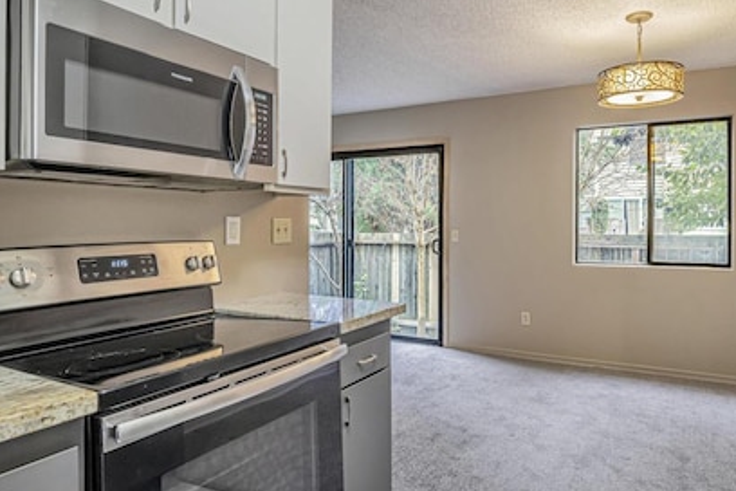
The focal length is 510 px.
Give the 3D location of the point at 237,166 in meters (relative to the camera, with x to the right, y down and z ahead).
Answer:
(-0.39, -0.25, 1.62)

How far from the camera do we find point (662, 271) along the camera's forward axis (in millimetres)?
3878

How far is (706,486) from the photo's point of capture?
90.3 inches

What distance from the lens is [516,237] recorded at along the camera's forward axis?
4.56 meters

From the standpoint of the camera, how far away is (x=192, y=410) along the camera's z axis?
119cm

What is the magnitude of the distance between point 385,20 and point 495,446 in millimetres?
2530

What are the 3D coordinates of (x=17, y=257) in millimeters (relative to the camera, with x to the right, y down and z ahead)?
(-895, 24, 1448)

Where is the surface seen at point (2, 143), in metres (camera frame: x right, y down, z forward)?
(-0.78, -0.23, 1.20)

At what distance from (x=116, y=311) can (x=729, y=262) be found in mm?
4098

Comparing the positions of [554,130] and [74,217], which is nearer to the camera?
[74,217]

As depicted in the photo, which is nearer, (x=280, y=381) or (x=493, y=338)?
(x=280, y=381)

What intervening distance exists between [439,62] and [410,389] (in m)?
2.46

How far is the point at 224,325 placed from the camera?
5.65ft

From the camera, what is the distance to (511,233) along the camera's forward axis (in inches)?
181

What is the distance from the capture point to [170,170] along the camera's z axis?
1455 millimetres

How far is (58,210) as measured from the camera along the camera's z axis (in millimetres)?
1596

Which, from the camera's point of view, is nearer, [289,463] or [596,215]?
[289,463]

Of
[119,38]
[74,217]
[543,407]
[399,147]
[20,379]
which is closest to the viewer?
[20,379]

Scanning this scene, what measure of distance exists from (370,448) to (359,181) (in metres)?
3.86

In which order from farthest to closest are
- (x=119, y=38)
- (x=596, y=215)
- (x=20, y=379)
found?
(x=596, y=215) → (x=119, y=38) → (x=20, y=379)

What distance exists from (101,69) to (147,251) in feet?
2.09

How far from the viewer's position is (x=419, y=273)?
526 cm

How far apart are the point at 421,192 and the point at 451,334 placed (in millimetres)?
1463
